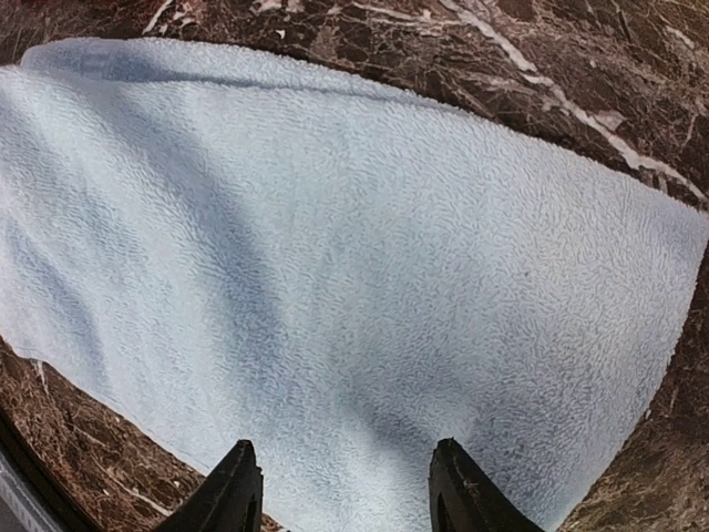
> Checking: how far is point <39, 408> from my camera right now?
~19.0 cm.
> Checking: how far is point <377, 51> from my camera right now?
~13.4 cm.
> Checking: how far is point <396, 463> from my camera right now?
~11.7 cm.
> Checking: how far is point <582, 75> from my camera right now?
~11.4 cm.
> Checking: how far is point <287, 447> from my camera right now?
~12.5 cm.
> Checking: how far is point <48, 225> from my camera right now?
~12.3 cm.
